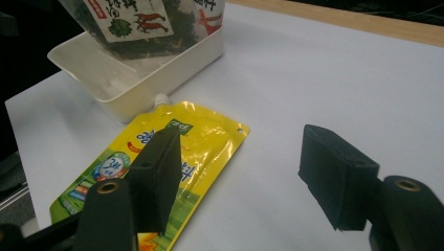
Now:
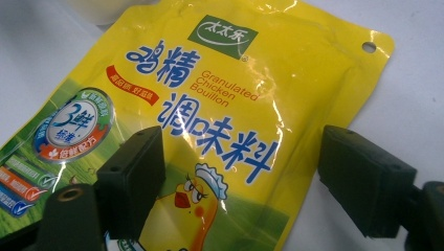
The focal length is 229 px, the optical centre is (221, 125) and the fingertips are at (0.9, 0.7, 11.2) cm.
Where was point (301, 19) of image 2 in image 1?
[213, 119]
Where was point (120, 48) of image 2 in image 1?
[134, 133]
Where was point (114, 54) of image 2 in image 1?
[131, 136]
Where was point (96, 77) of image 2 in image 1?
[122, 147]
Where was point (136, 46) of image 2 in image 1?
[141, 132]
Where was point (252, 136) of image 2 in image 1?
[185, 164]
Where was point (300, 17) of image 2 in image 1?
[213, 118]
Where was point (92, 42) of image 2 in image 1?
[119, 131]
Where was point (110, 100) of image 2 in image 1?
[129, 157]
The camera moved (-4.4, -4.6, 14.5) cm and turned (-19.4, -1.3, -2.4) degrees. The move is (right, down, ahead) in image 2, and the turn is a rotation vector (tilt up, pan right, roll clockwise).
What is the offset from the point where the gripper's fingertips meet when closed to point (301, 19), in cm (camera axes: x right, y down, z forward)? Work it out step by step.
In image 1: (213, 119)
Lens distortion: small
Without the rotation = (213, 119) rotated by (19.4, 1.3, 2.4) degrees = (220, 37)
Disparity in x = 220 - 301 = -81 px
Pixels from centre = 220 - 221 = -1 px
Depth = (focal length × move right - pixels from centre × move ahead) / disparity = (229 × (-4.4) - (-1) × 14.5) / (-81) = (-1007.6 - (-14.5)) / (-81) = -993.1 / (-81) = 12.3 cm
Right of the camera = (x - centre x) × depth / focal length = (301 - 221) × 12.3 / 229 = 4.3 cm
Down from the camera = (y - centre y) × depth / focal length = (19 - 125) × 12.3 / 229 = -5.7 cm
Offset = (right, down, depth) - fingertips = (4.3, -5.7, 12.3) - (0.9, 0.7, 11.2) = (3.4, -6.4, 1.1) cm
Between the fingers? no
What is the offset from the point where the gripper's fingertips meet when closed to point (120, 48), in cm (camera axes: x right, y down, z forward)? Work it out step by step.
In image 1: (134, 133)
Lens distortion: small
Without the rotation = (134, 133) rotated by (19.4, 1.3, 2.4) degrees = (137, 50)
Disparity in x = 137 - 120 = 17 px
Pixels from centre = 137 - 221 = -84 px
Depth = (focal length × move right - pixels from centre × move ahead) / disparity = (229 × (-4.4) - (-84) × 14.5) / 17 = (-1007.6 - (-1218)) / 17 = 210.4 / 17 = 12.4 cm
Right of the camera = (x - centre x) × depth / focal length = (120 - 221) × 12.4 / 229 = -5.5 cm
Down from the camera = (y - centre y) × depth / focal length = (48 - 125) × 12.4 / 229 = -4.2 cm
Offset = (right, down, depth) - fingertips = (-5.5, -4.2, 12.4) - (0.9, 0.7, 11.2) = (-6.4, -4.9, 1.2) cm
Between the fingers? no
